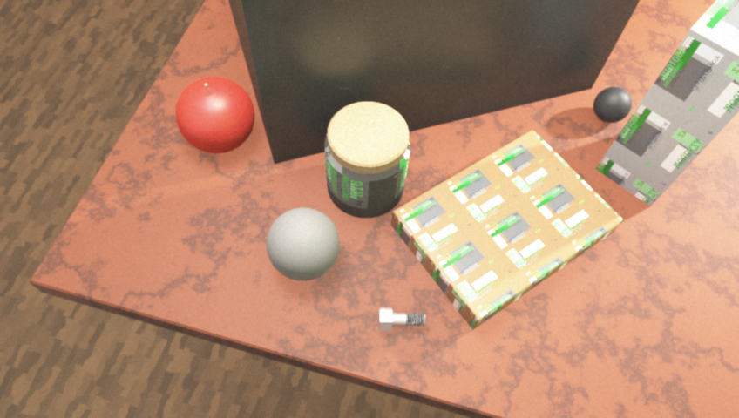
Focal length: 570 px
1. distance camera the box at 503,226
1: 538 mm
2: 2176 mm
3: 1082 mm
1
2. For this image, is the jar at 366,158 less than 200 mm away from the camera?
1: No
2: Yes
1
3. Estimate the distance from the camera to the bolt at 398,319.
1: 505 mm
2: 127 mm
3: 253 mm
4: 1007 mm
1
4. In this picture, how far from the camera is the ball at 302,244?
1: 107 mm
2: 228 mm
3: 51 mm
4: 485 mm
4
5. what depth is the point at 517,108 at
1: 649 mm
2: 67 mm
3: 304 mm
4: 143 mm
1
6. what depth is the point at 315,127 at
1: 259 mm
2: 569 mm
3: 2739 mm
4: 1248 mm
2
7. How far is the point at 88,198 from where the picture was taken?
1: 573 mm
2: 267 mm
1
8. The point at 636,88 or the point at 444,23, farther from camera?
1: the point at 636,88
2: the point at 444,23
1
